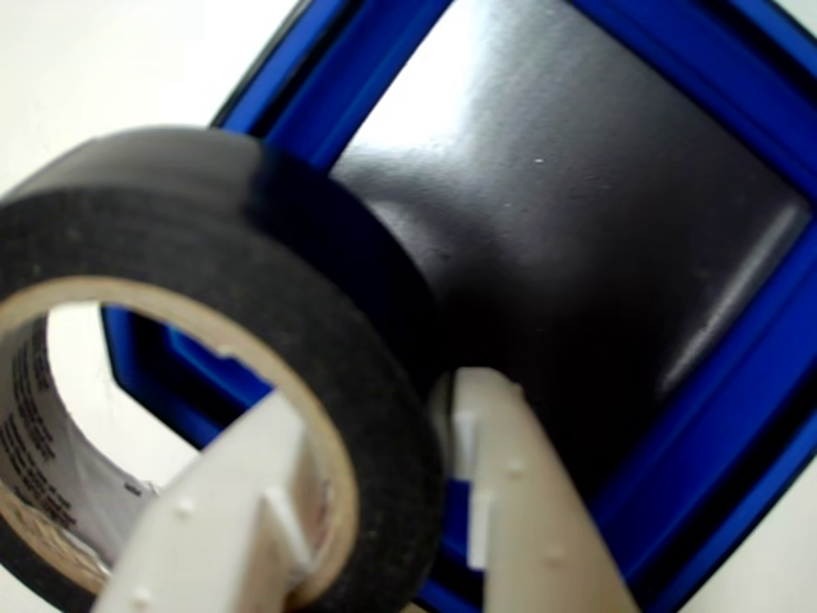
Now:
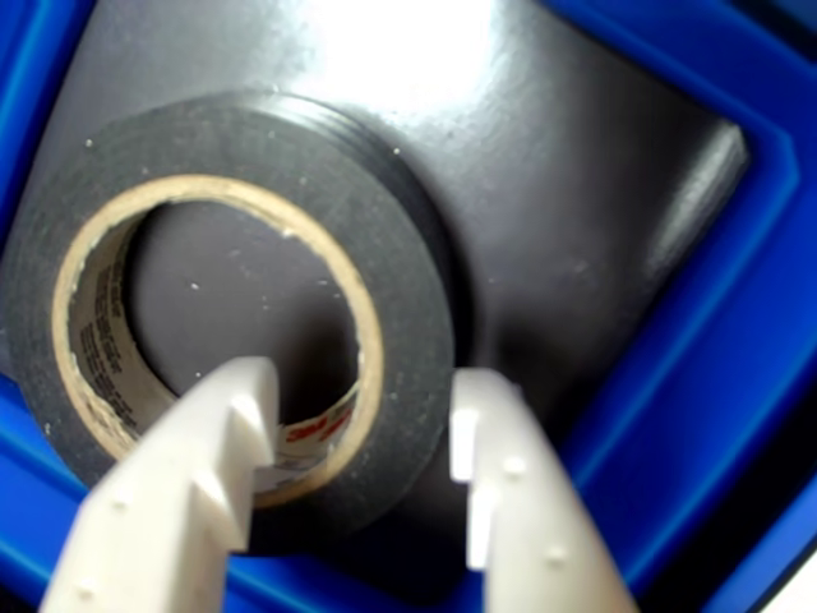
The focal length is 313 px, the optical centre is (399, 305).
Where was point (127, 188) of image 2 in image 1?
moved
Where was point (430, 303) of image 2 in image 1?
moved
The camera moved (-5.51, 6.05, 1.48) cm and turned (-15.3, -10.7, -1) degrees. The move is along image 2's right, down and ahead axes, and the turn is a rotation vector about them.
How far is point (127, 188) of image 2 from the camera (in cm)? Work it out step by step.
Match in image 1: it moved, so can't triangulate
Depth by eye ≈ 9.5 cm
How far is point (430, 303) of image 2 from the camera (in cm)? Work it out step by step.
Match in image 1: it moved, so can't triangulate
Depth by eye ≈ 9.3 cm
